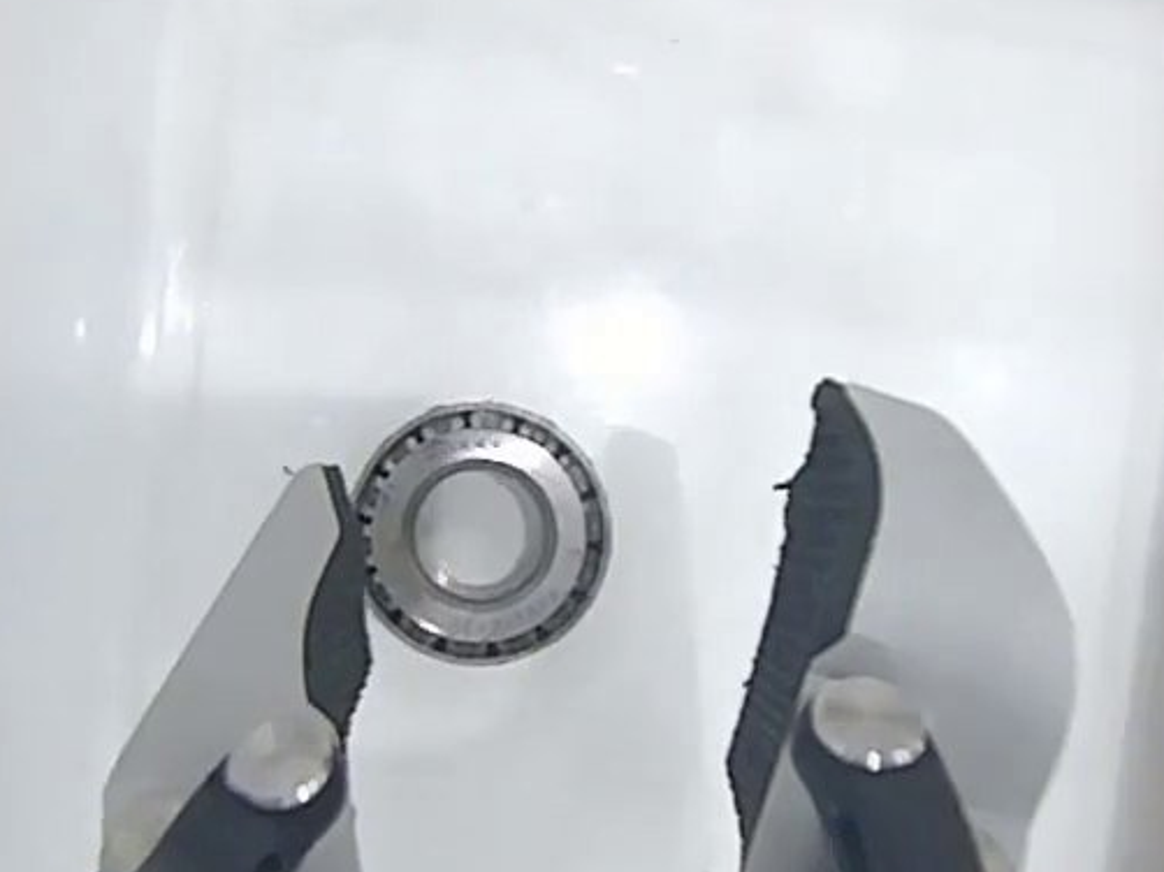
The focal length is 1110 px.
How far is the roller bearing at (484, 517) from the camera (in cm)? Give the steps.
True size ≈ 3.8 cm
Opposite edges: (467, 405), (506, 662)
Size in pixels = √((506 − 467)² + (662 − 405)²) = 260 px
Depth = focal length × true size / size in pixels = 1110 × 3.8 / 260 = 16.2 cm
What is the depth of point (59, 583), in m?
0.171
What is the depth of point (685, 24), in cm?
17.2
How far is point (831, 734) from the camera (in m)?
0.083
